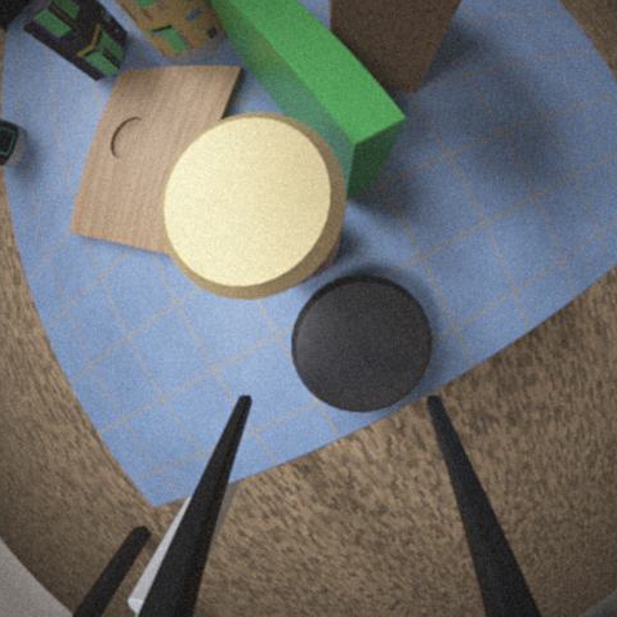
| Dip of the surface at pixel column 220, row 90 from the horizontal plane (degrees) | 0 |
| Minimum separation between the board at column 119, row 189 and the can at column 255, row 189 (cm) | 5.0 |
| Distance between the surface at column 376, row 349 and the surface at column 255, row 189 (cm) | 12.7 |
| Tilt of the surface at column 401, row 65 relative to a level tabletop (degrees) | 90 |
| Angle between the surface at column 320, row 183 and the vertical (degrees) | 90 |
